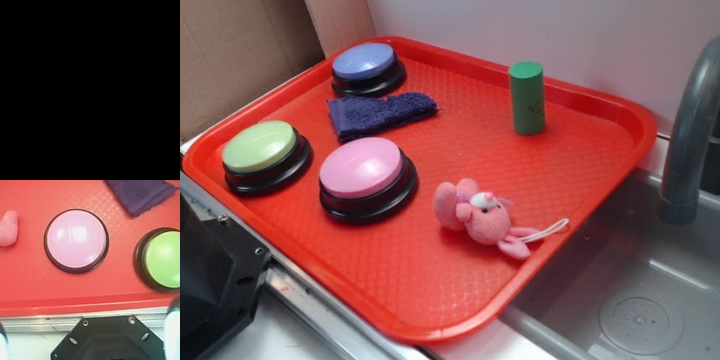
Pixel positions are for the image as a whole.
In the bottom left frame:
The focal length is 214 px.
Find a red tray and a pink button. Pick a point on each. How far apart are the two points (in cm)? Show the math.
Red tray: pixel (88, 290), depth ≈ 28.3 cm
Pink button: pixel (76, 239), depth ≈ 26.1 cm
Difference across the image ≈ 6.7 cm
Depth difference = 28.3 - 26.1 = 2.2 cm
Total distance = sqrt(difference across the image^2 + depth difference^2) = sqrt(6.7^2 + 2.2^2) = 7.1 cm
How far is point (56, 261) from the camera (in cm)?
26.3
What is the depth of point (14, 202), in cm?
29.1
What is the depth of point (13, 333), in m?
0.288
